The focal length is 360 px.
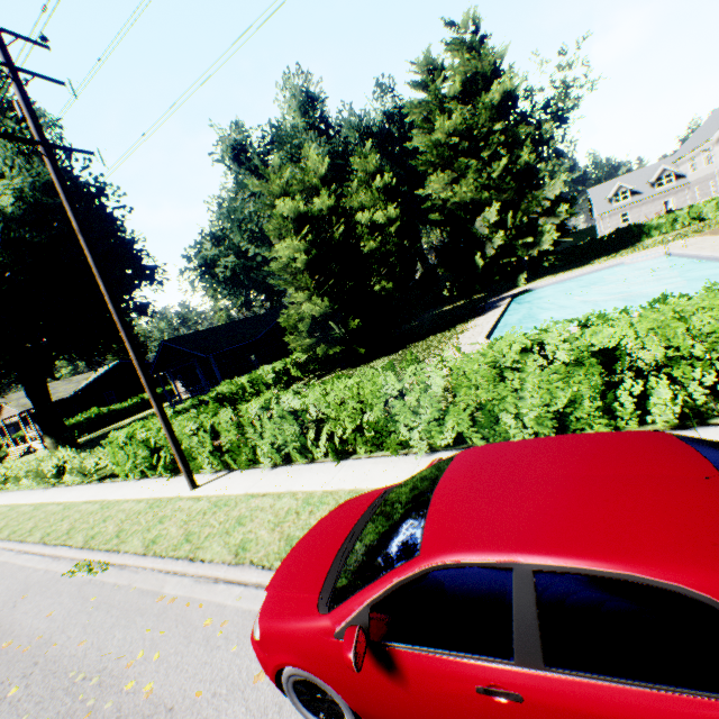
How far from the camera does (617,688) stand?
1.70m

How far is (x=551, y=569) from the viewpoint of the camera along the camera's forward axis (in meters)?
1.89

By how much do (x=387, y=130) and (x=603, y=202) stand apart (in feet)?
115

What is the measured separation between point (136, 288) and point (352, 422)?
36943 mm

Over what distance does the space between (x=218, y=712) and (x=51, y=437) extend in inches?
1289

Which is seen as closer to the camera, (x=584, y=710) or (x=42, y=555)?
(x=584, y=710)

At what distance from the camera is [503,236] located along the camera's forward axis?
105 ft

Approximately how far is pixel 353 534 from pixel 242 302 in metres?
49.0

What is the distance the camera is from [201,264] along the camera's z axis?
139 feet

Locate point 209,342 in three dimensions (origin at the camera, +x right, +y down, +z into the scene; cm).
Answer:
(-1173, -136, 2812)

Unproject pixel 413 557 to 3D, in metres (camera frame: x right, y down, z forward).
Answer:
(0.36, 1.30, 2.35)

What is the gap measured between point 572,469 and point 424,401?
4104 millimetres

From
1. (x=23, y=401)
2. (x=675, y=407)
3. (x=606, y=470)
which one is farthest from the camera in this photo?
(x=23, y=401)

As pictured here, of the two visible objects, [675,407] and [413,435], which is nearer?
[675,407]

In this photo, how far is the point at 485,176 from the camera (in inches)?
1287

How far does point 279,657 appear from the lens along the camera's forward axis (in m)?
2.87

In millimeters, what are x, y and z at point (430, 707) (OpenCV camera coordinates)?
(436, 2125, 2197)

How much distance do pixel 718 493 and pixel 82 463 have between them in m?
19.0

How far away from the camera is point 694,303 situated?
5.18 meters

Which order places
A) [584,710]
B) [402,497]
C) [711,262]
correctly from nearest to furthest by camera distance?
[584,710]
[402,497]
[711,262]

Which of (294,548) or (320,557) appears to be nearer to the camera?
(320,557)

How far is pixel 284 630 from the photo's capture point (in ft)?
9.35

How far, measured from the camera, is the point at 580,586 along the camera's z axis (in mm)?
1820
